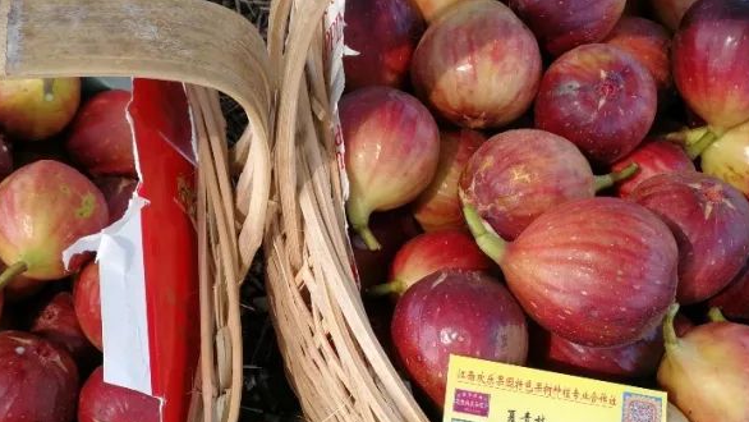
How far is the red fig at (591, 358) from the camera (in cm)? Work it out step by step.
Edges: (537, 357), (661, 354)
Physical size ≈ 5.2 cm
Apparent size = √((661 − 537)² + (357 − 354)²) = 124 px
Focal length ≈ 1070 px
Depth = focal length × physical size ÷ apparent size = 1070 × 5.2 ÷ 124 = 44.9 cm
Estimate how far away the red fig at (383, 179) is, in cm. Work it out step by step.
Edges: (365, 88), (377, 250)
Physical size ≈ 7.1 cm
Apparent size = √((377 − 365)² + (250 − 88)²) = 162 px
Depth = focal length × physical size ÷ apparent size = 1070 × 7.1 ÷ 162 = 46.9 cm
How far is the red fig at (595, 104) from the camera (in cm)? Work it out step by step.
Edges: (545, 70), (649, 134)
Physical size ≈ 5.4 cm
Apparent size = √((649 − 545)² + (134 − 70)²) = 122 px
Depth = focal length × physical size ÷ apparent size = 1070 × 5.4 ÷ 122 = 47.4 cm
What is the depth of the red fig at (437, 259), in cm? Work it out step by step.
Edges: (370, 291), (487, 257)
Physical size ≈ 5.4 cm
Apparent size = √((487 − 370)² + (291 − 257)²) = 122 px
Depth = focal length × physical size ÷ apparent size = 1070 × 5.4 ÷ 122 = 47.4 cm
